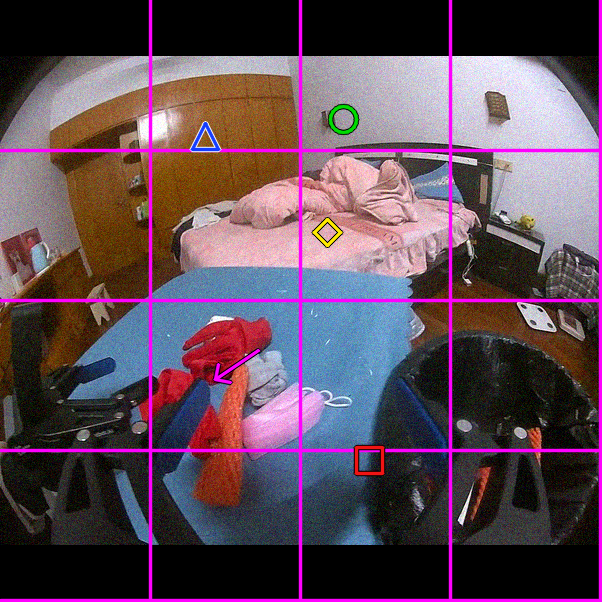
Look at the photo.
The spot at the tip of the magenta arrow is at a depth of 26.7 cm.
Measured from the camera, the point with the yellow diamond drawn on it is 91.8 cm away.
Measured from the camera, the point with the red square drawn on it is 17.0 cm away.
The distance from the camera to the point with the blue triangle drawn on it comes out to 221.3 cm.
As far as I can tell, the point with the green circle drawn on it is 211.6 cm from the camera.
